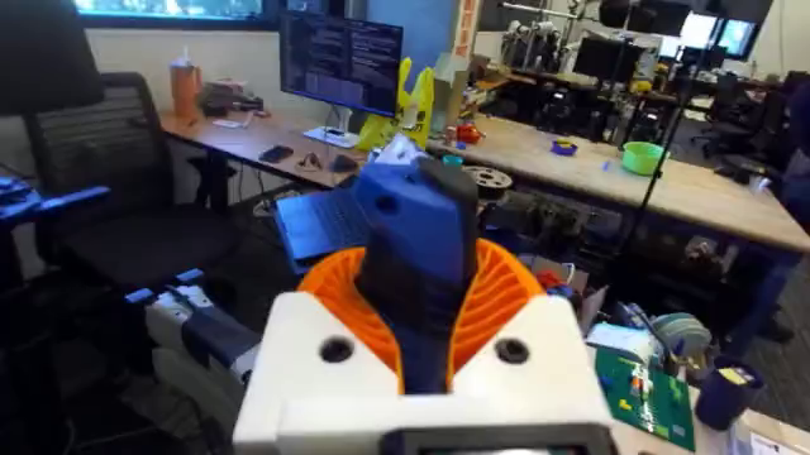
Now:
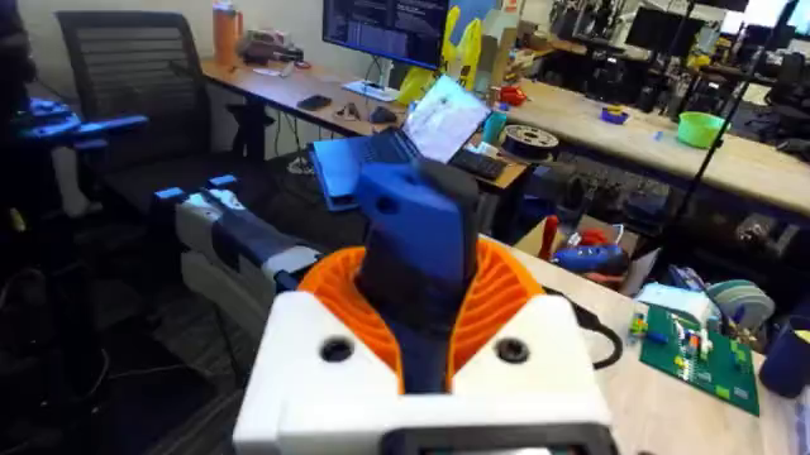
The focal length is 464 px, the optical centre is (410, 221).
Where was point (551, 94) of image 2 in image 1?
[504, 129]
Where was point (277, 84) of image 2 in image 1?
[238, 136]
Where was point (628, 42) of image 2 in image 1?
[575, 70]
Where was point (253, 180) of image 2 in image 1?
[217, 232]
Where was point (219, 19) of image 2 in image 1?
[177, 75]
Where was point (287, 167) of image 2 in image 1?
[252, 211]
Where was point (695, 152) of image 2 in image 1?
[640, 180]
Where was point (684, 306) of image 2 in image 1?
[628, 346]
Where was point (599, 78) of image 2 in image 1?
[548, 113]
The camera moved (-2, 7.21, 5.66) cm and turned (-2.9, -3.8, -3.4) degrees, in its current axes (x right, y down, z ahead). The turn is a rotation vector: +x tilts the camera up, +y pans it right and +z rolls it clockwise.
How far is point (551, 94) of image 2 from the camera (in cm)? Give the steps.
Match in image 1: (504, 129)
Lens distortion: small
Without the rotation = (504, 129) rotated by (2.9, 3.8, 3.4) degrees = (544, 109)
Parallax in y = 109 - 94 = 15 px
Pixels from centre = 109 - 221 = -112 px
Depth = (focal length · move down - pixels from centre · move ahead) / parallax = (464 · 7.21 - (-112) · 5.66) / 15 = (3345.44 - (-633.92)) / 15 = 3979.36 / 15 = 265.3 cm
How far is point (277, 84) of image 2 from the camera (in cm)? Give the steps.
Match in image 1: (238, 136)
Lens distortion: small
Without the rotation = (238, 136) rotated by (2.9, 3.8, 3.4) degrees = (276, 105)
Parallax in y = 105 - 84 = 21 px
Pixels from centre = 105 - 221 = -116 px
Depth = (focal length · move down - pixels from centre · move ahead) / parallax = (464 · 7.21 - (-116) · 5.66) / 21 = (3345.44 - (-656.56)) / 21 = 4002 / 21 = 190.6 cm
